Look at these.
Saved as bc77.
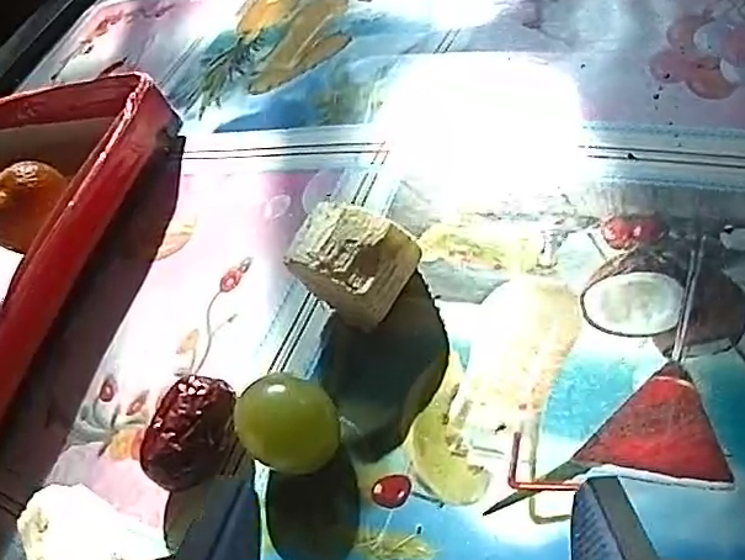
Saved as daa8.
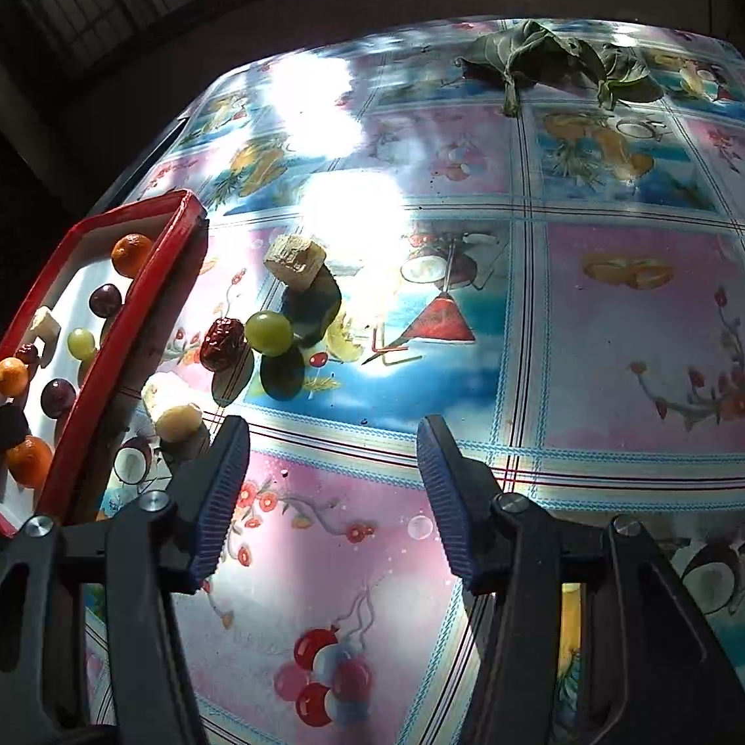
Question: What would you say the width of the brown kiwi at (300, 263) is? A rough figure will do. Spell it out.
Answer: Thirty millimetres

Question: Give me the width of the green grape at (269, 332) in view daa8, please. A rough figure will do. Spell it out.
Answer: Twenty-three millimetres

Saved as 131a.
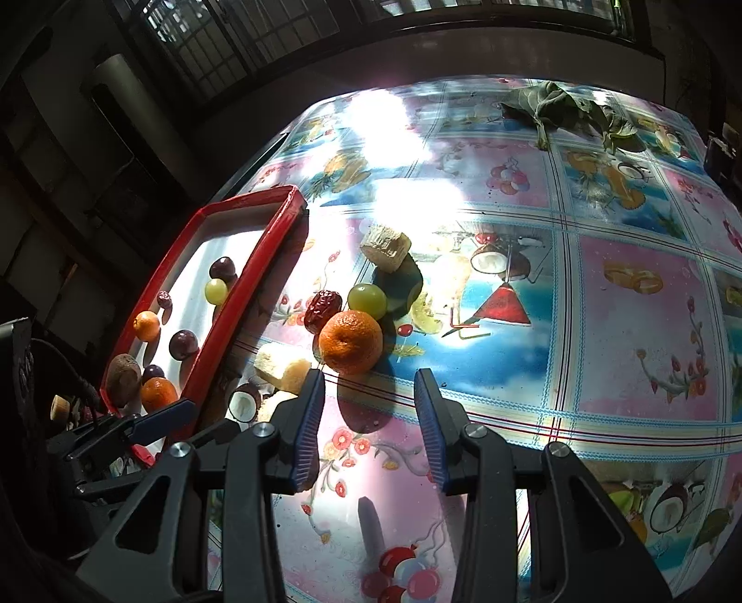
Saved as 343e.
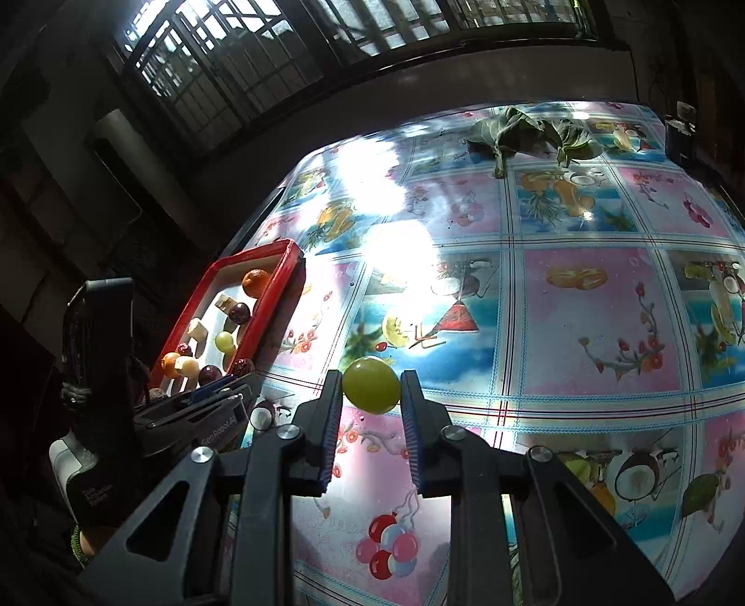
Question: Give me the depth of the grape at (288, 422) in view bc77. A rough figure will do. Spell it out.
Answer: One hundred sixty-nine millimetres

